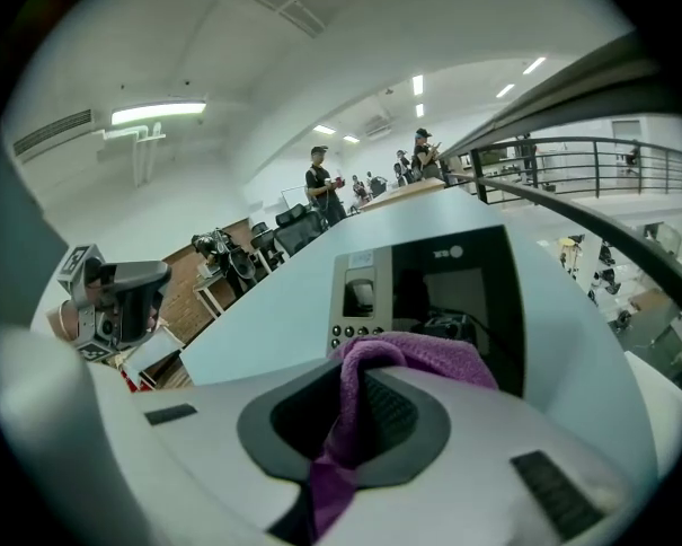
- the cloth at pixel (419, 355) distance to camera (centimetres): 7.9
- Distance (the cloth at pixel (419, 355), the spot at pixel (459, 364)) (centimetres): 2.5
- viewer distance to the spot at pixel (275, 148) (centimetres): 250.6
- range to the spot at pixel (206, 200) (centimetres): 275.4
- the spot at pixel (302, 132) to the spot at pixel (219, 165) dist (centimetres): 215.9
- nearer item, the spot at pixel (469, 333) vs the spot at pixel (302, 132): spot at pixel (469, 333)
- the spot at pixel (206, 200)–the spot at pixel (275, 148) distance (centimetres): 170.6
- the spot at pixel (477, 235) depth (centimetres): 9.9
